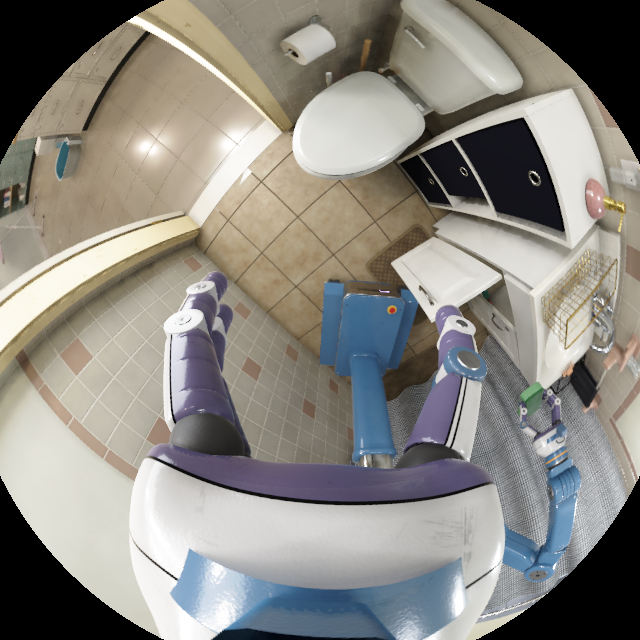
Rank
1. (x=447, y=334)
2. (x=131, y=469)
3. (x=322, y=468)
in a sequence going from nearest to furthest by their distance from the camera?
(x=322, y=468) < (x=447, y=334) < (x=131, y=469)

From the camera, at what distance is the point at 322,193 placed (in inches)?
39.36

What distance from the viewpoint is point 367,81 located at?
1.276 feet

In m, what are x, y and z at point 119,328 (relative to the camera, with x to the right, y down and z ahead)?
(-0.770, 0.033, 0.568)

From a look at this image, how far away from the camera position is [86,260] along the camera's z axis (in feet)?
1.396

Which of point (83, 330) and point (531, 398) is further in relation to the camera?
point (83, 330)

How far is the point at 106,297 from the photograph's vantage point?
0.560 metres

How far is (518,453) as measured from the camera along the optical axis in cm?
63.8

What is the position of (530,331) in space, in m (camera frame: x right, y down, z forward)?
(0.668, 0.036, 0.446)

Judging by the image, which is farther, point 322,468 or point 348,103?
point 348,103

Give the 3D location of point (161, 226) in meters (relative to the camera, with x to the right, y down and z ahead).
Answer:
(-0.834, -0.492, 0.838)

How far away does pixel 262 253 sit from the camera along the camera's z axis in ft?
3.949

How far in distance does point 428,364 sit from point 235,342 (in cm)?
143.5

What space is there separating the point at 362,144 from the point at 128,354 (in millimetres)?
1105

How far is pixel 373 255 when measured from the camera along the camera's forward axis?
3.819 ft

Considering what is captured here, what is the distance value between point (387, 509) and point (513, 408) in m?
1.612

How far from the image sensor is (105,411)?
38.8 cm

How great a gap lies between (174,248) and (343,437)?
1.567 m

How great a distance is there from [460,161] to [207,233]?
134.0 cm

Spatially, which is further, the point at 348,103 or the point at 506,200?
the point at 348,103

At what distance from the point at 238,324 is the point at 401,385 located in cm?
140.1

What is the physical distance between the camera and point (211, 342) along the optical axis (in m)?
0.071

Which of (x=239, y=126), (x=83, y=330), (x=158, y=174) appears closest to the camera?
(x=83, y=330)
